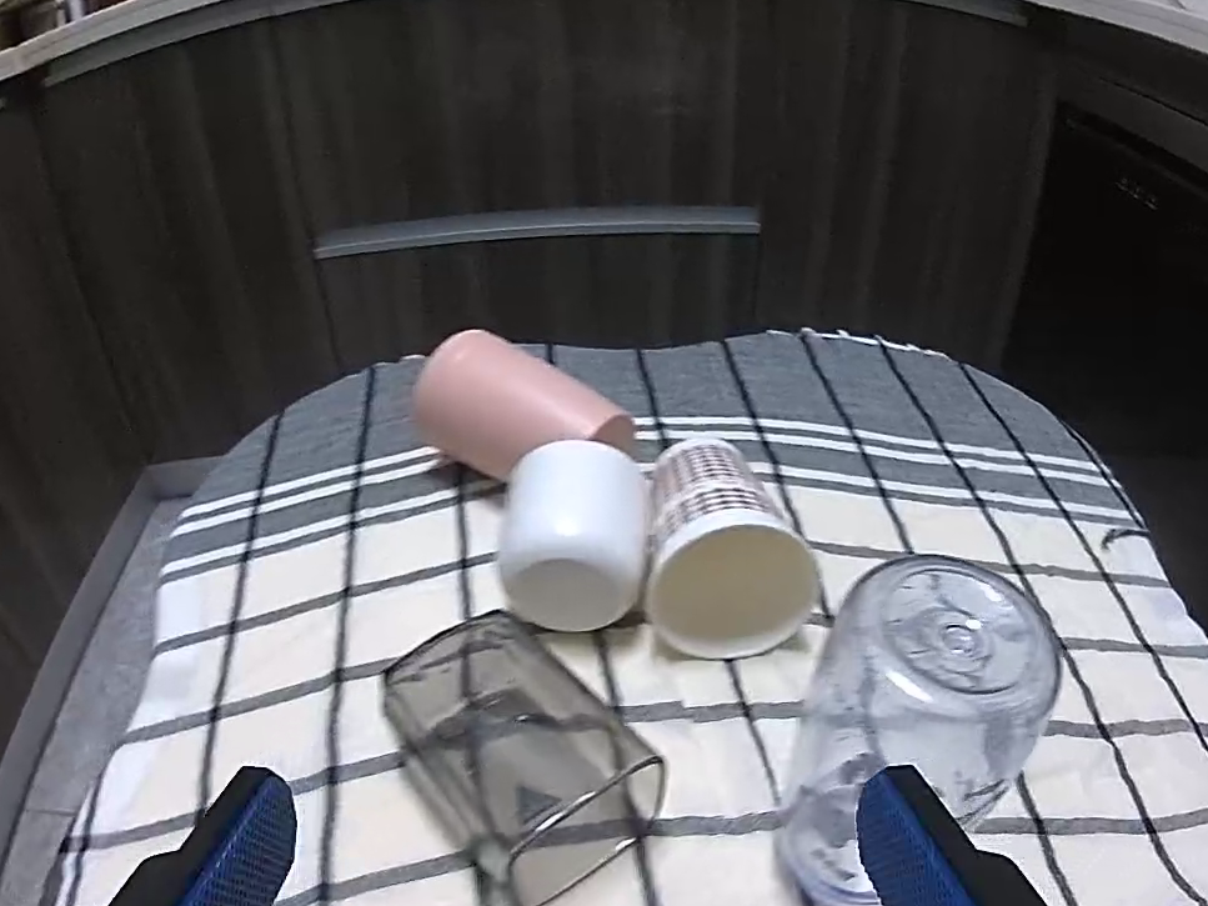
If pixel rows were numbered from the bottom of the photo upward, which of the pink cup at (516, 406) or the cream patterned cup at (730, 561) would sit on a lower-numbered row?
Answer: the cream patterned cup
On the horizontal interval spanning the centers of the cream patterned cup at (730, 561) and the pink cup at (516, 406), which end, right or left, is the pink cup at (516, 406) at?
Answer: left
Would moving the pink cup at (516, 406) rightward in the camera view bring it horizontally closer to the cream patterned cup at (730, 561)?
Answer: yes
